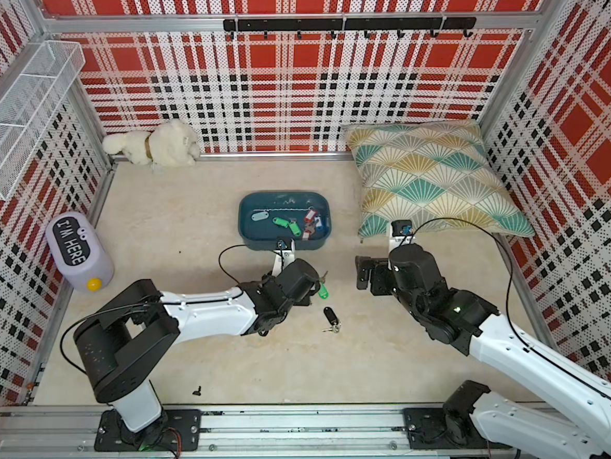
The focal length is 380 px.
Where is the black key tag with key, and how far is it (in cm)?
(330, 316), 90.2 cm
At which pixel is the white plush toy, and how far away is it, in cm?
(172, 144), 112.9 cm
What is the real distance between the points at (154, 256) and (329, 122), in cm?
66.4
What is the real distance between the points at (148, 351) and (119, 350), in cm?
3.9
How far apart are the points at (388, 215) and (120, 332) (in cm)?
67.4
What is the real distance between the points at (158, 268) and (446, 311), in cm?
69.9
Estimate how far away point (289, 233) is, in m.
1.05
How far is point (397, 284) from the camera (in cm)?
63.3
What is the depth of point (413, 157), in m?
1.00
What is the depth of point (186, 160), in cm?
116.5
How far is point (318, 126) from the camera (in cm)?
122.9
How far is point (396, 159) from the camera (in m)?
1.01
